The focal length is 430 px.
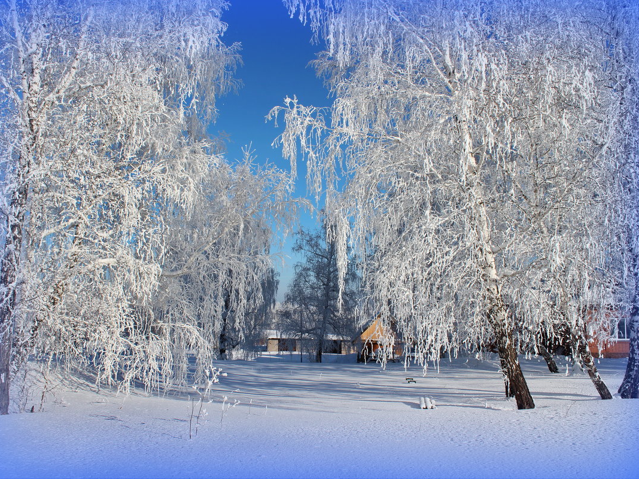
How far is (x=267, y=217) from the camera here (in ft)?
31.3

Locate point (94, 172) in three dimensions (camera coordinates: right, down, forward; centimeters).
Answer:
(-314, -93, 599)

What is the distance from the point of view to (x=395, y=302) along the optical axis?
6.26 metres

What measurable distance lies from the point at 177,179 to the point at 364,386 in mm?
7272

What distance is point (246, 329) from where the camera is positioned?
20554mm

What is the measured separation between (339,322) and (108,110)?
1841cm

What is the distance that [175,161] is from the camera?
7879 mm

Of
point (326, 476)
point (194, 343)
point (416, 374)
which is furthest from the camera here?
point (416, 374)

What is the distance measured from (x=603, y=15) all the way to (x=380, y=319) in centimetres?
576

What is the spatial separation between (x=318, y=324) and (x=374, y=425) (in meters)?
17.8

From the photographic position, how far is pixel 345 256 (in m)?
6.45

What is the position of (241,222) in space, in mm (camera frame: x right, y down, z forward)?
(-1585, -351, 8773)

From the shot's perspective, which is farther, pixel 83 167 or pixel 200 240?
pixel 200 240

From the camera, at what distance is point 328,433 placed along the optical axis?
16.8ft

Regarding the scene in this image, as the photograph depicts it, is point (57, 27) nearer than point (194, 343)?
Yes

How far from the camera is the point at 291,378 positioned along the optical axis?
14.0 meters

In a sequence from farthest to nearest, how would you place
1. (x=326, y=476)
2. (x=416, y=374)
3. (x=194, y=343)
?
1. (x=416, y=374)
2. (x=194, y=343)
3. (x=326, y=476)

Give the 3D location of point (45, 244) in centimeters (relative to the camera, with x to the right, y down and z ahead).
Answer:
(-412, 7, 643)

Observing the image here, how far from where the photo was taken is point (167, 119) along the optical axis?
8764mm

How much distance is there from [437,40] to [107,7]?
516 centimetres

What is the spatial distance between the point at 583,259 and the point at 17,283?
7360 millimetres

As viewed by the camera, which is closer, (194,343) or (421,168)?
(421,168)

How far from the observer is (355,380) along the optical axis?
13.5 m
